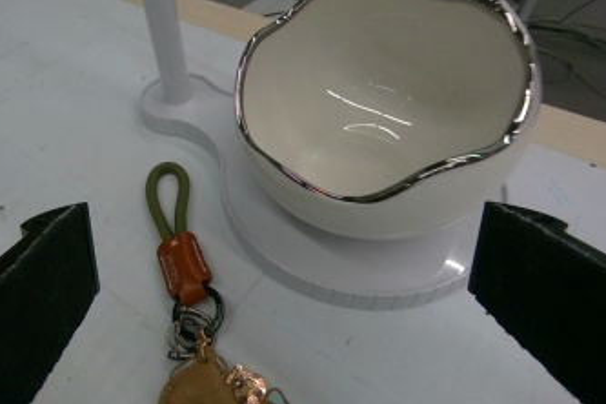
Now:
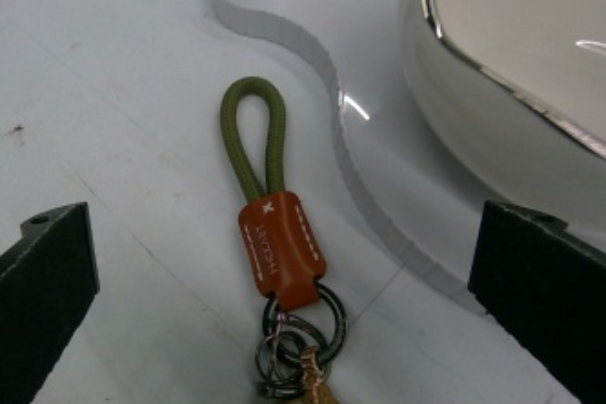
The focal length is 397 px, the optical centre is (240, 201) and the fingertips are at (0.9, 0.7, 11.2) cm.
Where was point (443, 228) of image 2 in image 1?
[284, 246]
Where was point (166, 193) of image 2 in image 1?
[109, 242]
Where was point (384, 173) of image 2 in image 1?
[248, 216]
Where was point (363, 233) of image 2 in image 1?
[239, 256]
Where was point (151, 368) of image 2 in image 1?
[99, 354]
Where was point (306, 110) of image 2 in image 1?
[204, 180]
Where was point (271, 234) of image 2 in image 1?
[176, 258]
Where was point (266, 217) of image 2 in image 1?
[173, 248]
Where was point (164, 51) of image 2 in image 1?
[107, 148]
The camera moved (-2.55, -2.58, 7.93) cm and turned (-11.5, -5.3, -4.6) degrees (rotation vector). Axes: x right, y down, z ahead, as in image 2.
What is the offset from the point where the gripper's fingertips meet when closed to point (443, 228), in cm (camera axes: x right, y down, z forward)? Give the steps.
In image 1: (284, 246)
Lens distortion: small
With the camera's turn undone = (284, 246) rotated by (11.5, 5.3, 4.6) degrees = (321, 171)
Parallax in x = 321 - 443 = -122 px
Pixels from centre = 321 - 240 = 81 px
Depth = (focal length × move right - pixels from centre × move ahead) / parallax = (397 × (-2.55) - 81 × 7.93) / (-122) = (-1012.35 - 642.33) / (-122) = -1654.68 / (-122) = 13.6 cm
Right of the camera = (x - centre x) × depth / focal length = (443 - 240) × 13.6 / 397 = 7.0 cm
Down from the camera = (y - centre y) × depth / focal length = (228 - 201) × 13.6 / 397 = 0.9 cm
Offset = (right, down, depth) - fingertips = (7.0, 0.9, 13.6) - (0.9, 0.7, 11.2) = (6.1, 0.2, 2.4) cm
Is that point where the fingertips would close? no
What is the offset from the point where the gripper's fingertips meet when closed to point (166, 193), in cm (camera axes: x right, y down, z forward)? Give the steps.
In image 1: (109, 242)
Lens distortion: small
With the camera's turn undone = (109, 242) rotated by (11.5, 5.3, 4.6) degrees = (149, 153)
Parallax in y = 153 - 193 = -40 px
Pixels from centre = 153 - 201 = -48 px
Depth = (focal length × move down - pixels from centre × move ahead) / parallax = (397 × (-2.58) - (-48) × 7.93) / (-40) = (-1024.26 - (-380.64)) / (-40) = -643.62 / (-40) = 16.1 cm
Right of the camera = (x - centre x) × depth / focal length = (166 - 240) × 16.1 / 397 = -3.0 cm
Down from the camera = (y - centre y) × depth / focal length = (193 - 201) × 16.1 / 397 = -0.3 cm
Offset = (right, down, depth) - fingertips = (-3.0, -0.3, 16.1) - (0.9, 0.7, 11.2) = (-3.9, -1.0, 4.9) cm
Is that point where the fingertips would close? no
